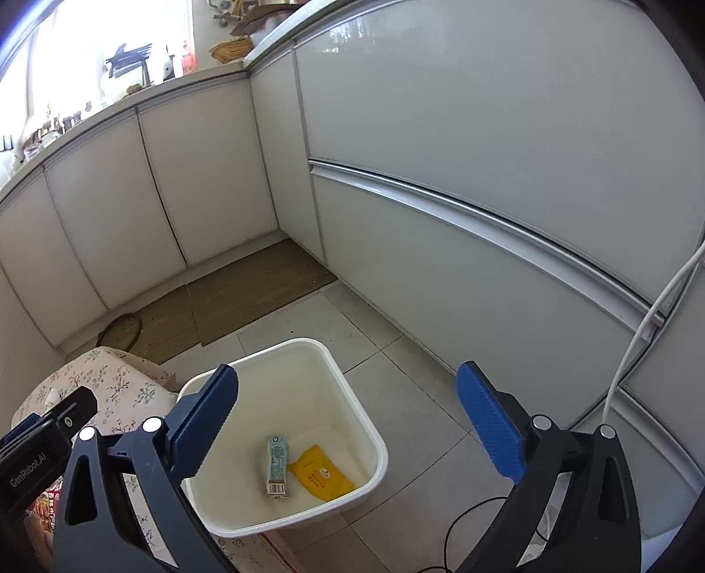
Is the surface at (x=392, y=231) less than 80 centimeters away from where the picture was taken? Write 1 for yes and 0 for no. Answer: 1
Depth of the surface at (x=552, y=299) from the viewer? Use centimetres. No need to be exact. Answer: 25
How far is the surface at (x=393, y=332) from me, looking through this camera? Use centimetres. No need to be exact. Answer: 70
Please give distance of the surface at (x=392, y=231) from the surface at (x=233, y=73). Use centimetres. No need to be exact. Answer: 81
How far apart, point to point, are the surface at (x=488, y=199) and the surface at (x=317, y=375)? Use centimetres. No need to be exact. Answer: 33
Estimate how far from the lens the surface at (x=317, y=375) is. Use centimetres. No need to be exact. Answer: 39
